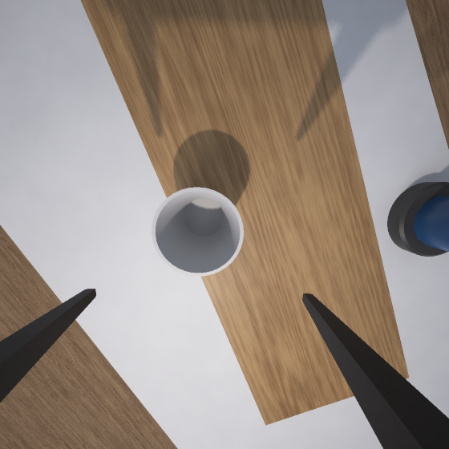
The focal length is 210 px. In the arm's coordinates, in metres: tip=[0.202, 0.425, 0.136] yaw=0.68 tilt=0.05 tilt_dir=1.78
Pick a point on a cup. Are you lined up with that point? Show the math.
Cup: at (197, 232)
Spot straight below the gripper: (209, 230)
Gap right in the picture ≈ -0.015 m
Gap up in the picture ≈ -0.002 m
Picture right, in the arm's axes = (cos(yaw), sin(yaw)) = (cos(0.68), sin(0.68)) = (0.778, 0.629)
Picture up, in the arm's axes = (-sin(yaw), cos(yaw)) = (-0.629, 0.778)
Move = gap right · picture right + gap up · picture up = -0.015 · (0.778, 0.629) + (-0.002) · (-0.629, 0.778) = (-0.010, -0.011) m
Target = tip + move = (0.202, 0.425) + (-0.010, -0.011) = (0.192, 0.414) m
Length of the move = √((-0.010)² + (-0.011)²) = 0.015 m
Lined up (within 0.02 m)? 0.015 < 0.02, so yes
